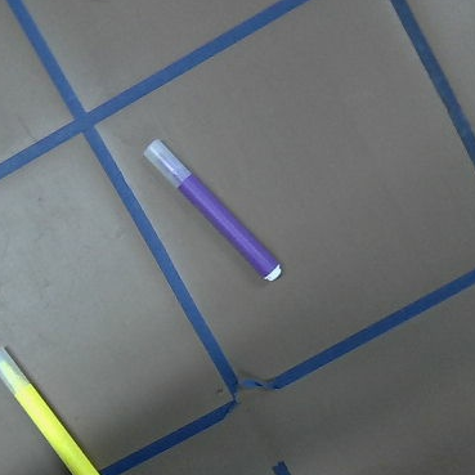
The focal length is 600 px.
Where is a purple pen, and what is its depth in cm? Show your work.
Location: (160, 156)
Edges: (149, 144), (278, 276)
Size in the image = sqrt((278 - 149)^2 + (276 - 144)^2) = 185 px
Real size ≈ 13.4 cm
Depth = focal length * real size / size in the image = 600 * 13.4 / 185 = 43.5 cm
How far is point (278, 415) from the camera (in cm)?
45.7
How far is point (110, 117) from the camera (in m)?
0.436
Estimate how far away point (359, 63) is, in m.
0.431
